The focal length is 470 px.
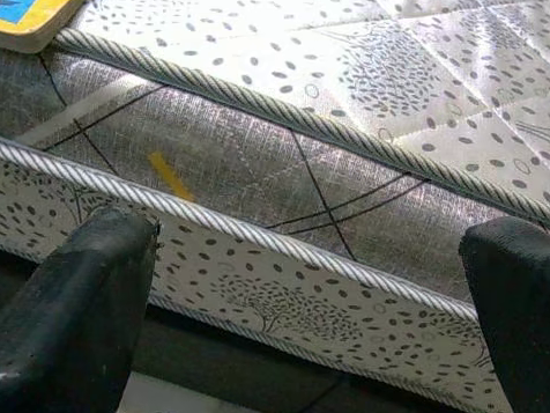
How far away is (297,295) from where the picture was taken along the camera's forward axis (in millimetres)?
304

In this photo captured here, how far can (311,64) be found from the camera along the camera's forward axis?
0.918 feet

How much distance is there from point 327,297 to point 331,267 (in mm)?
37

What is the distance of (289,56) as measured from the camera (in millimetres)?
280

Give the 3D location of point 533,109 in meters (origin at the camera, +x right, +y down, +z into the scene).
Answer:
(0.168, -0.063, 0.309)

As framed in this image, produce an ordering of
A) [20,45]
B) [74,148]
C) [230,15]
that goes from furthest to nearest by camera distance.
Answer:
[230,15]
[74,148]
[20,45]

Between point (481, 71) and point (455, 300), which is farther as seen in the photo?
point (481, 71)

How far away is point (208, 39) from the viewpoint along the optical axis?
0.891 ft

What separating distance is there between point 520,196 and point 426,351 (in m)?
0.125

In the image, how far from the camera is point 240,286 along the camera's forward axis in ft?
1.032

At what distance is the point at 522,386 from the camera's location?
8.0cm

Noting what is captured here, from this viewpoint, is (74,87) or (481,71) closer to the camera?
(74,87)

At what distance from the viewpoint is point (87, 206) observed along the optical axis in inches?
11.27

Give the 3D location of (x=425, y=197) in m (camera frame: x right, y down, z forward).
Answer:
(0.079, -0.005, 0.248)

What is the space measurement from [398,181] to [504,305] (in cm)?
16.7

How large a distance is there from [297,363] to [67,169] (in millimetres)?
240

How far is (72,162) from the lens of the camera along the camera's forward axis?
0.268 m

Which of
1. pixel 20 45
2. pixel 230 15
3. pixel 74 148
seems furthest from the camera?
pixel 230 15

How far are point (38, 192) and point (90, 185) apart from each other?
1.96 inches

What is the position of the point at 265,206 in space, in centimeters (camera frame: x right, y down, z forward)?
(-0.6, 0.0, 26.0)

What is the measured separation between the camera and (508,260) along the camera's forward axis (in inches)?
3.25

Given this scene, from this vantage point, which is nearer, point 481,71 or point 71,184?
point 71,184

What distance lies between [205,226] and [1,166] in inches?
5.06
